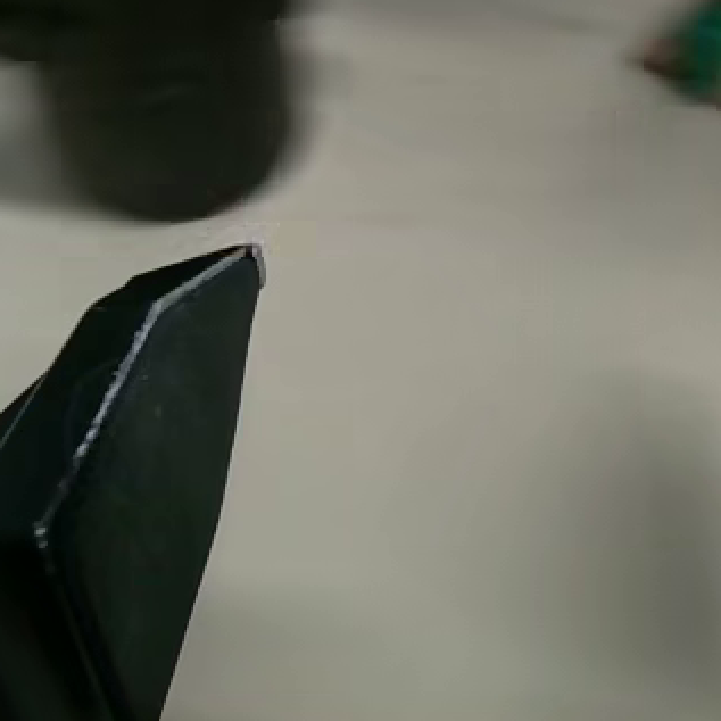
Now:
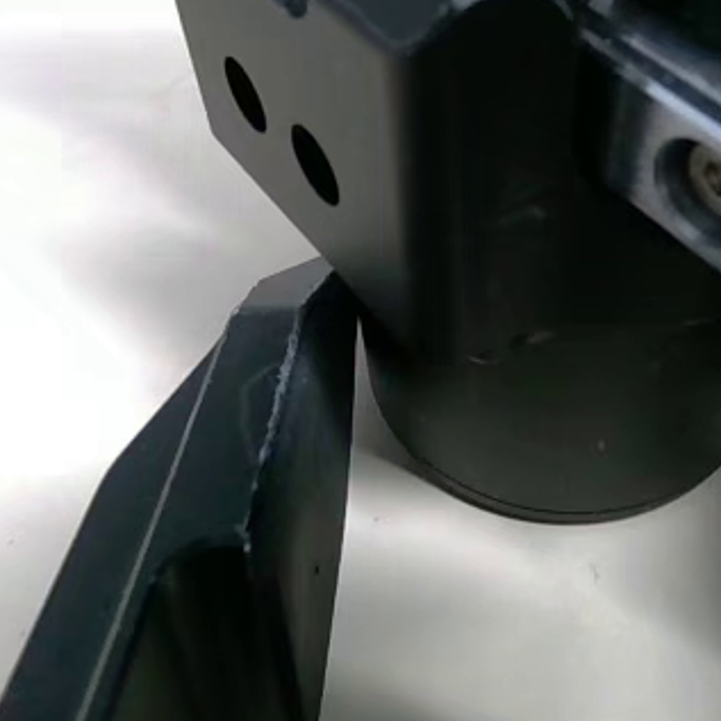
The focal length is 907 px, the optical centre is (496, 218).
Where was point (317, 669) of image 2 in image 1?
on the gripper
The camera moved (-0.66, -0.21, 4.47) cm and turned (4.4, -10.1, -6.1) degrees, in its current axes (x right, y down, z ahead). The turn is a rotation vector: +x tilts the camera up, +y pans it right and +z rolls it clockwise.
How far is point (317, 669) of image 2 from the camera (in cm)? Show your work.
Match in image 1: it moves with the camera, so can't triangulate
Depth by eye ≈ 6.9 cm
